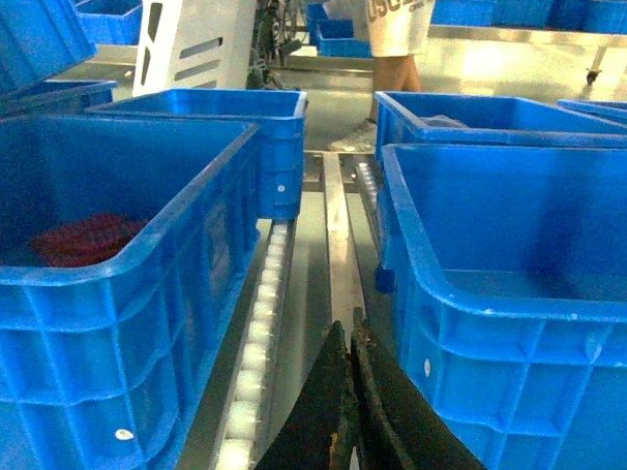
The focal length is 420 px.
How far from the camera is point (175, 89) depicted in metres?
0.963

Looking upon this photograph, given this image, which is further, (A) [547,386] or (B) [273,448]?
(A) [547,386]

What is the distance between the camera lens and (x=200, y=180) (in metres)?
0.326

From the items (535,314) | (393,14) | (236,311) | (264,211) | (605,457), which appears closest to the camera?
(535,314)

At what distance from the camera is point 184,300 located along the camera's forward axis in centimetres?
29.8

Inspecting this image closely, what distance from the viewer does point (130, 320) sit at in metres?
0.214

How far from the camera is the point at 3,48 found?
2.260 feet

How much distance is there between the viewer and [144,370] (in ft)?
0.772

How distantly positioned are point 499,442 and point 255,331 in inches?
10.61

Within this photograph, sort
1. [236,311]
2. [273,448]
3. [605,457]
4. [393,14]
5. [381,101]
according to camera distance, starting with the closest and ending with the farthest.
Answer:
[273,448] → [605,457] → [236,311] → [381,101] → [393,14]

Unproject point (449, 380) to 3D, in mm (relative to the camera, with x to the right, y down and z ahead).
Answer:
(70, 75, 212)

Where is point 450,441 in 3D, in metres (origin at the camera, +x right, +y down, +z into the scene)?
(0.022, 0.033, 0.065)

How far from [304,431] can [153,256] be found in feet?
0.589

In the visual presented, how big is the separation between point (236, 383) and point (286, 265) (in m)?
0.230

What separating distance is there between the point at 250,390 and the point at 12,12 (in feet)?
2.532

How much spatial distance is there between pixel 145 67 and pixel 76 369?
1.468m

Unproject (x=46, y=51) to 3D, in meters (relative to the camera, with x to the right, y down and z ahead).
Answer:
(-0.486, -0.335, 0.770)

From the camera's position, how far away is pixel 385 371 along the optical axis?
3.15 inches

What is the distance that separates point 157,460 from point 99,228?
37.4 centimetres

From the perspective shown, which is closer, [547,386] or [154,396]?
[547,386]

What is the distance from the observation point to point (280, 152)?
634mm

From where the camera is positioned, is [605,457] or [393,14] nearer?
[605,457]

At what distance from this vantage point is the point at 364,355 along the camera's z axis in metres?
0.085
